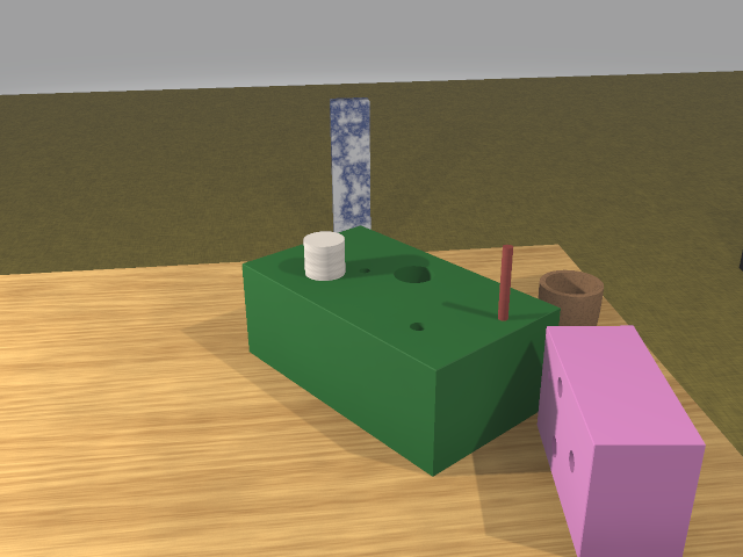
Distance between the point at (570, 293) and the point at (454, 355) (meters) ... 0.23 m
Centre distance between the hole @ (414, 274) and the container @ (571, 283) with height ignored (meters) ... 0.14 m
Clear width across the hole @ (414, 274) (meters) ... 0.03 m
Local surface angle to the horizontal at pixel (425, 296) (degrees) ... 0°
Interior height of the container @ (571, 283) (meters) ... 0.03 m
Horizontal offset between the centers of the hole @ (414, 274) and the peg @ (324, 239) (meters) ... 0.06 m
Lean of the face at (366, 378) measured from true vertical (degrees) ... 0°
